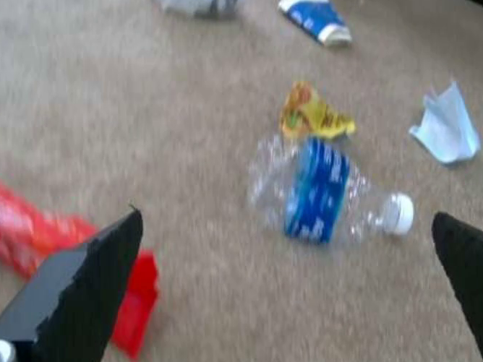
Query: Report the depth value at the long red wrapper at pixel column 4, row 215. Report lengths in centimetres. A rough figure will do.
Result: Roughly 24 cm.
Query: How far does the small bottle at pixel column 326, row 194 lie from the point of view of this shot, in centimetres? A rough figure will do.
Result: That's 31 cm.
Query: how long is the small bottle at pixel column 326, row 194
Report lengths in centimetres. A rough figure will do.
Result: I'd put the small bottle at pixel column 326, row 194 at 16 cm.
